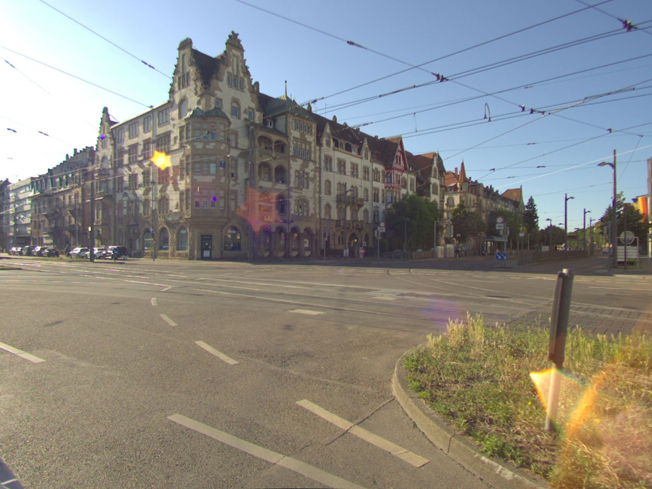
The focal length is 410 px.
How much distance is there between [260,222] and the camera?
4626cm

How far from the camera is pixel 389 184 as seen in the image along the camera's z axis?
73.2 m

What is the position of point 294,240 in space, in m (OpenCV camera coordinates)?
(-4.33, -0.56, 54.46)

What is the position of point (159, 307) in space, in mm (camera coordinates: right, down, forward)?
(-4236, 1558, 10077)

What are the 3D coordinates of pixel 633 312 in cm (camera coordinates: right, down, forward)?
(743, 159, 1038)

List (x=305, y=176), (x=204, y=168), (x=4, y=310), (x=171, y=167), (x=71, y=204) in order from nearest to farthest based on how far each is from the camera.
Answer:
1. (x=4, y=310)
2. (x=204, y=168)
3. (x=171, y=167)
4. (x=305, y=176)
5. (x=71, y=204)

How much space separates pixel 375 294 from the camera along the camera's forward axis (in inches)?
553

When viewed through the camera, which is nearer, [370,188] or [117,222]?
[117,222]

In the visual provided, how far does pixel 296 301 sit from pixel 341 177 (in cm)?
5242

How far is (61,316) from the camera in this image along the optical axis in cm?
857

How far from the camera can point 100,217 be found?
56.8 m

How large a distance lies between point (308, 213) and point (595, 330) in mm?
46311

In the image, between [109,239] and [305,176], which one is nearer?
[305,176]

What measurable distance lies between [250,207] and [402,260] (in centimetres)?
1749

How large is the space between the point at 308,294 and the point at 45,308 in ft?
24.7

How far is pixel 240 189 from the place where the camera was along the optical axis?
46811mm

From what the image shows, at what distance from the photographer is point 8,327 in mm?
7382

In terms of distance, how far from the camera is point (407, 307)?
10.6 meters

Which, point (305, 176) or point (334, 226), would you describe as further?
point (334, 226)

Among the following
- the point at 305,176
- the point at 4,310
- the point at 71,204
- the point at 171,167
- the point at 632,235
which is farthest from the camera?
the point at 71,204

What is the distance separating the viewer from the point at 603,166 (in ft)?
110

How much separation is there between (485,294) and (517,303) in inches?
90.3

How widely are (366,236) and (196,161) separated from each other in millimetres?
34049
